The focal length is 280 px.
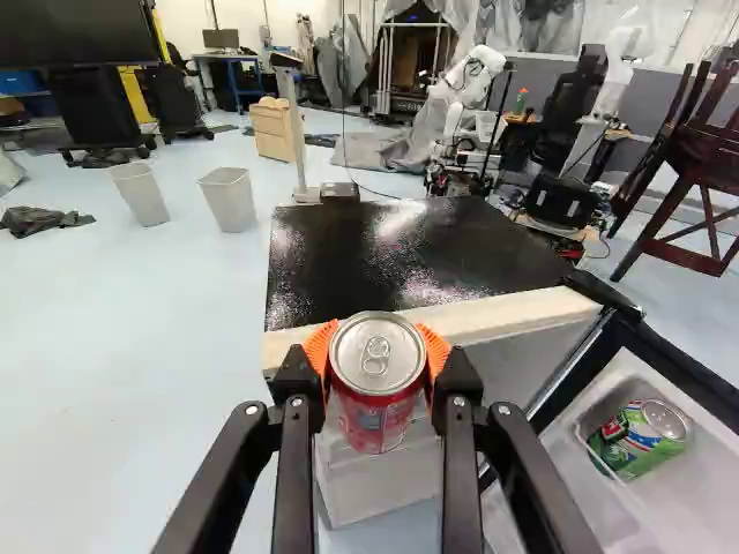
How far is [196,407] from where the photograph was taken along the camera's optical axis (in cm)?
103.3

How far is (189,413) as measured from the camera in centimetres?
101.4

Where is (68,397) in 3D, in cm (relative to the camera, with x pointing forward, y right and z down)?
(102.6, -120.9, 42.1)

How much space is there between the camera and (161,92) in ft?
11.43

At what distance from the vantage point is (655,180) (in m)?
2.55

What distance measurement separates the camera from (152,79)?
3365 millimetres

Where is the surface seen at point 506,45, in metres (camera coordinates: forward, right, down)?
(2.835, 1.306, -2.544)

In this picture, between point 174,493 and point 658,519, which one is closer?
point 658,519

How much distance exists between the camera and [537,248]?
481 mm

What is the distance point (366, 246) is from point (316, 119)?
622.6 cm

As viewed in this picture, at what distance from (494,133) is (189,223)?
241.6 centimetres

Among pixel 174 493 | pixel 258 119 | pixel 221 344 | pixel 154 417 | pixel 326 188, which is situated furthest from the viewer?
pixel 258 119

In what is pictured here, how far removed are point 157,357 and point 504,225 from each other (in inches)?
57.09

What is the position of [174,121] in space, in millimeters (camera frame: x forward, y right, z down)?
(3762, -2857, -2318)

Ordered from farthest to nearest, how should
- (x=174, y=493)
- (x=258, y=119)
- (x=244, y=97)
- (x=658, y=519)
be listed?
1. (x=244, y=97)
2. (x=258, y=119)
3. (x=174, y=493)
4. (x=658, y=519)

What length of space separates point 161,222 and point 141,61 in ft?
5.51

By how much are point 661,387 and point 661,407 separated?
0.079ft

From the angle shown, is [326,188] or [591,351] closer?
[591,351]

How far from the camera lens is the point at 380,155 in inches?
136.49

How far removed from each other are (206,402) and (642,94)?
396.4cm

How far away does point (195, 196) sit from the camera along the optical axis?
8.265 feet

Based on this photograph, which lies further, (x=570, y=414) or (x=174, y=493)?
(x=174, y=493)

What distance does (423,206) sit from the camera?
59.9cm
